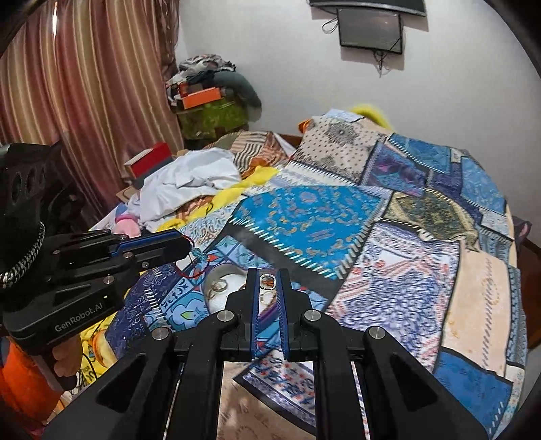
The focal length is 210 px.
Of the surface at (142, 229) and the surface at (201, 113), the one sitting further away is the surface at (201, 113).
Relative to the camera, the surface at (142, 171) sits at a depth of 1007mm.
Of the surface at (288, 172) and the surface at (316, 91), the lower depth value goes to the surface at (288, 172).
Looking through the camera, the surface at (114, 154) is about 1302mm away.
Between the surface at (288, 172) and the surface at (308, 252), the distance is 352mm.
The z-distance from the camera to the surface at (308, 252) is 309mm.
Between the surface at (142, 229) and the surface at (316, 91), the distance is 1386mm.
Straight-line distance, the surface at (142, 171) to the surface at (114, 154): 650mm.
